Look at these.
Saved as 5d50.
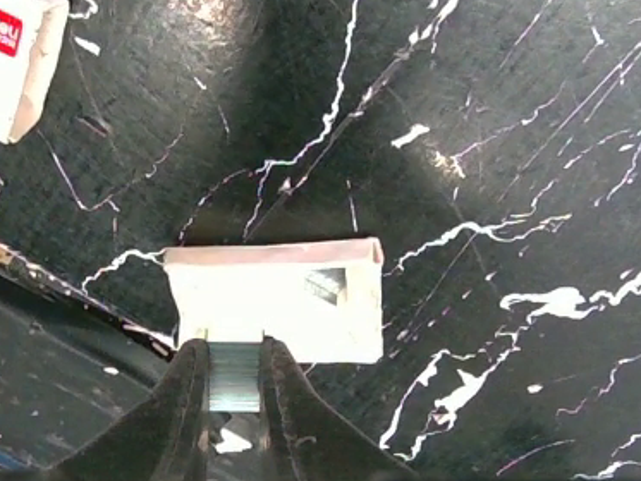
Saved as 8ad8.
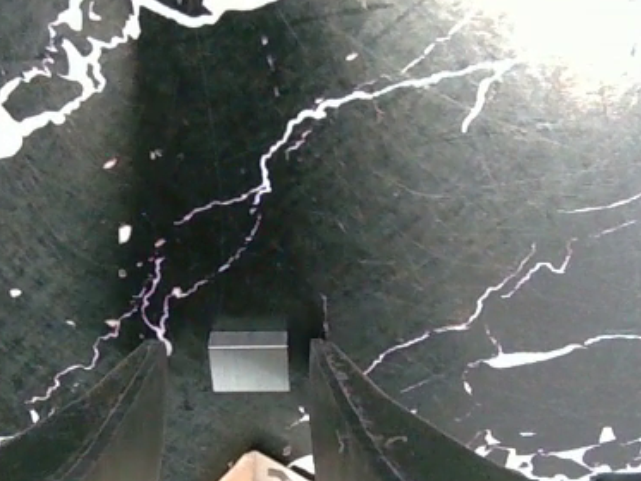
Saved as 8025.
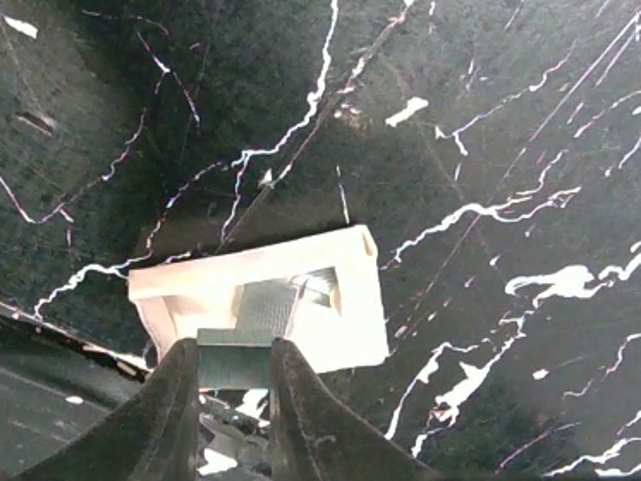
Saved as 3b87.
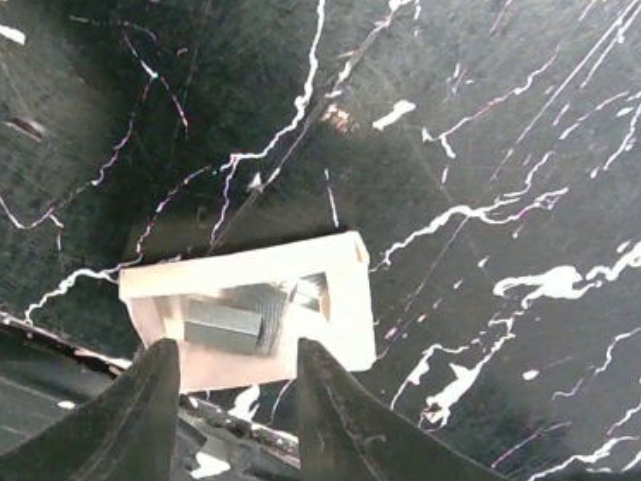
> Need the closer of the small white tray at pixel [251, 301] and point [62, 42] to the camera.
point [62, 42]
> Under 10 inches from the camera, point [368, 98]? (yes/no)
yes
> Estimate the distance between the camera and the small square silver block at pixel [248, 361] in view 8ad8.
~5.7 inches
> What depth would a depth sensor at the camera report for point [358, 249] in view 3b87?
~6.0 inches
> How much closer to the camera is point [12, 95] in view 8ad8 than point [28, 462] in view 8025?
2.7 inches
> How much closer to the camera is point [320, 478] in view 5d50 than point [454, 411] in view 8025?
4.6 inches
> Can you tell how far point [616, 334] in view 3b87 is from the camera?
~7.2 inches
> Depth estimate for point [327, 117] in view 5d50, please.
~6.3 inches
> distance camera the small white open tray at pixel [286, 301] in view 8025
~6.0 inches
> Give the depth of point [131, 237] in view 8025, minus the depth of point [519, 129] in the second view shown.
0.9 inches
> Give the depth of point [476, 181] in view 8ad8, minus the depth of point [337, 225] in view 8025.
-0.9 inches
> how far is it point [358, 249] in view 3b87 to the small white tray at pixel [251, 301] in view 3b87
~1.0 inches
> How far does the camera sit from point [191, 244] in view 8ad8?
~5.4 inches
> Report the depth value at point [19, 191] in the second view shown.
~5.1 inches
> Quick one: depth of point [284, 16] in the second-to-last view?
~5.1 inches
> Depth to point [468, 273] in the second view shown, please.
~5.6 inches
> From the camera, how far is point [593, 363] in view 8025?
~7.4 inches
